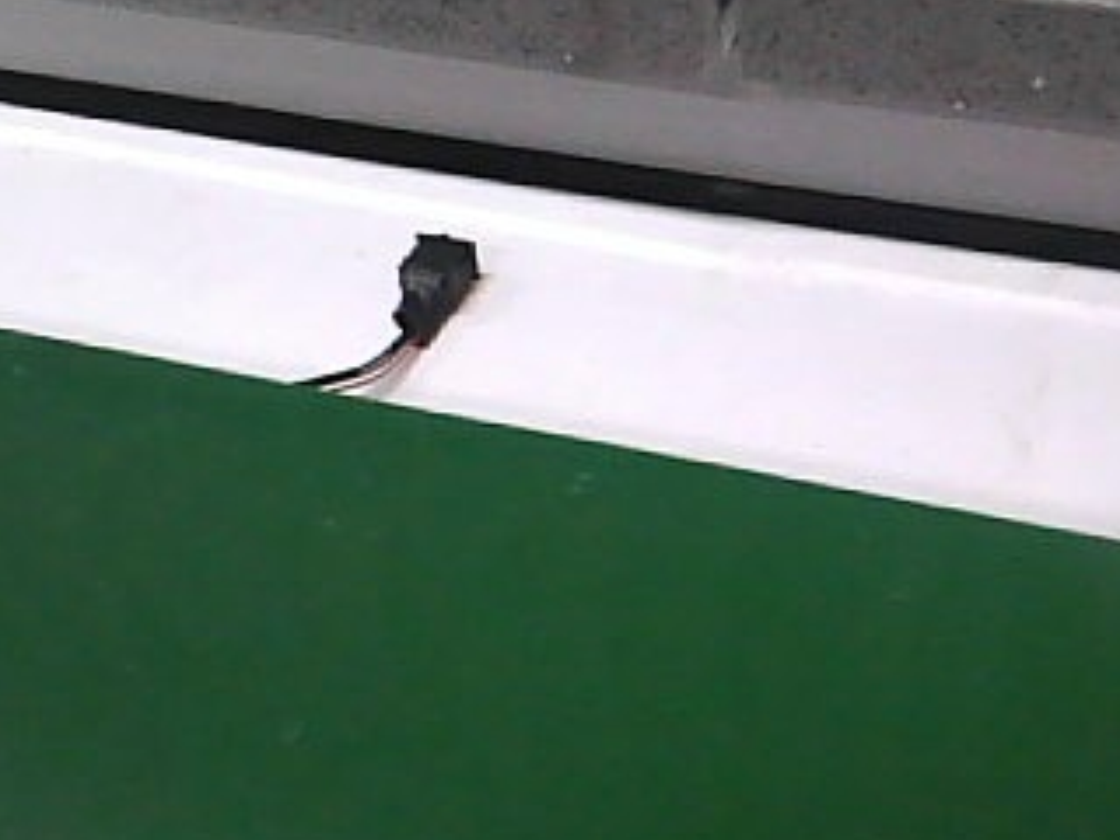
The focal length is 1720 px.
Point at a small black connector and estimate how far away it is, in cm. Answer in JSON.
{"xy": [442, 264], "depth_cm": 55.5}
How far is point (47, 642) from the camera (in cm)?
38.7
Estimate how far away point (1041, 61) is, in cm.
48.8
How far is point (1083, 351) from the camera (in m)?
0.52
